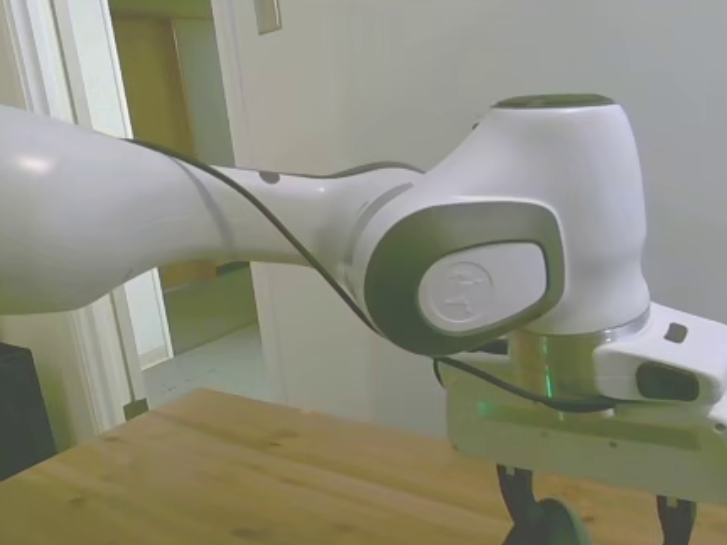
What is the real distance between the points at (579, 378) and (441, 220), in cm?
13.6
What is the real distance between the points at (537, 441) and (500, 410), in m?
0.03
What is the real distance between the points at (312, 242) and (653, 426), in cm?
24.4
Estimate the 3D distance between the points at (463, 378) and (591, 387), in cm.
9.9
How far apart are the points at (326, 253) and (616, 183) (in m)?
0.18
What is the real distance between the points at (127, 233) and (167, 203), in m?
0.05
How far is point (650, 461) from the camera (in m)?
0.41
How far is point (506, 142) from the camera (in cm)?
35.2
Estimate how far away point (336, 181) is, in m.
0.46
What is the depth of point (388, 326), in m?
0.36
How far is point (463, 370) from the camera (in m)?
0.47
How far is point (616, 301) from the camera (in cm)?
37.6
